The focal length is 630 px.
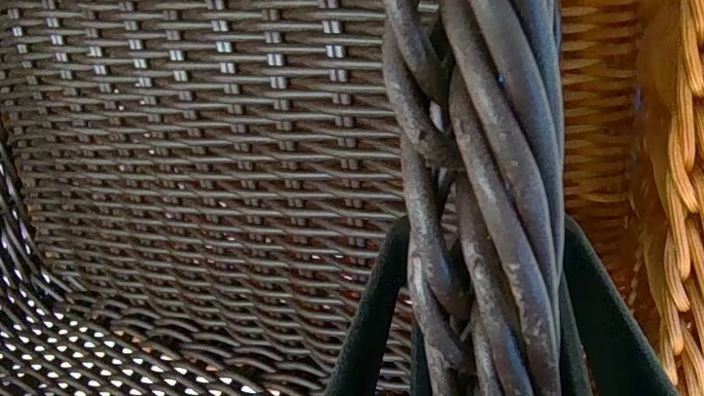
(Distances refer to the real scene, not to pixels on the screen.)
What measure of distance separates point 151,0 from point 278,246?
97 mm

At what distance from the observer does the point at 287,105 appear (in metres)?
0.219

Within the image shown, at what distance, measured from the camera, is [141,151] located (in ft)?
0.838

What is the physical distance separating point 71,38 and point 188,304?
0.365 ft

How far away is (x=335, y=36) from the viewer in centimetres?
20.6

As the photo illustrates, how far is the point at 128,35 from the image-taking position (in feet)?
0.801

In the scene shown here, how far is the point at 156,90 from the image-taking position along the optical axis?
0.244 m

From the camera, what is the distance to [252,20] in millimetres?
217

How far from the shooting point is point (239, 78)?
22.5cm

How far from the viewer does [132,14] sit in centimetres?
24.1

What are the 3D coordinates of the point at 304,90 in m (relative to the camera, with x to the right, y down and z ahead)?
(-0.015, -0.035, 0.215)

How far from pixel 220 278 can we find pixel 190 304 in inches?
0.84

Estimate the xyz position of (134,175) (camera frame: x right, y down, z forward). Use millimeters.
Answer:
(-85, -8, 260)

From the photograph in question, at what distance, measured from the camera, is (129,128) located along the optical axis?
0.838 feet

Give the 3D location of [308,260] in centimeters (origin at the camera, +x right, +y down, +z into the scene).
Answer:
(-1.5, 2.3, 22.9)
